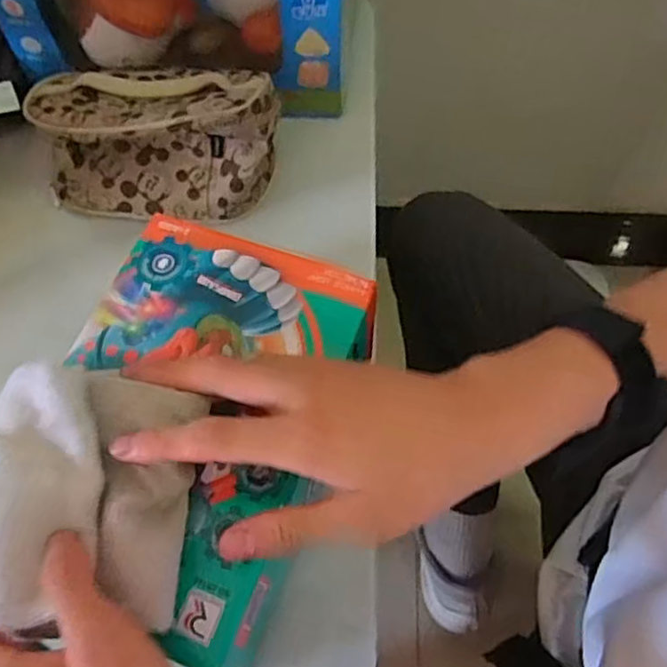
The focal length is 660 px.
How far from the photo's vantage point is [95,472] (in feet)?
0.96

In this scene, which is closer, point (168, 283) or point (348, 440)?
point (348, 440)

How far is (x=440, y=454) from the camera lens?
300mm

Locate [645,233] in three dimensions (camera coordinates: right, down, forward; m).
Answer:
(0.488, -0.159, 1.070)

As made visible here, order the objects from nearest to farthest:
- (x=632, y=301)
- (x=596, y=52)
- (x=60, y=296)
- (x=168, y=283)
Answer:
(x=632, y=301), (x=168, y=283), (x=60, y=296), (x=596, y=52)

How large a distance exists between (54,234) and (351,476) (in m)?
0.40

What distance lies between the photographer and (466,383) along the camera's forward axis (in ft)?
1.07

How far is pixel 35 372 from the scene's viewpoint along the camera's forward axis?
29.3 centimetres

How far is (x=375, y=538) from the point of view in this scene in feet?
0.95

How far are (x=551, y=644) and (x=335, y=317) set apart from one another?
0.28 metres

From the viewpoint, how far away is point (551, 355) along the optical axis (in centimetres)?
33.4

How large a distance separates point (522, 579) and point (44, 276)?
63.8cm

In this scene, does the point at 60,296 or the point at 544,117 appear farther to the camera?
the point at 544,117

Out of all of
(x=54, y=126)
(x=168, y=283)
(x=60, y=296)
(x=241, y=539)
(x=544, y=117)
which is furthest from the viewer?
(x=544, y=117)

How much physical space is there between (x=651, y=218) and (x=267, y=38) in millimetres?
752

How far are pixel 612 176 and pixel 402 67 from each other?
0.37 m

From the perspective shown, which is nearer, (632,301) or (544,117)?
(632,301)

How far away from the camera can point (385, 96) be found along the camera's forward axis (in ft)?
3.36

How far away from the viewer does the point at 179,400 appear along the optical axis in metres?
0.31

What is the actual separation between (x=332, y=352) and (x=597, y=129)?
2.637ft

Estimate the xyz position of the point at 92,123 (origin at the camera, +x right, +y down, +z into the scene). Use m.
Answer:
(-0.185, -0.161, 0.489)

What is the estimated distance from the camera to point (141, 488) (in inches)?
11.62

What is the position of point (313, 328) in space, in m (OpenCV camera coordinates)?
(-0.012, -0.003, 0.373)
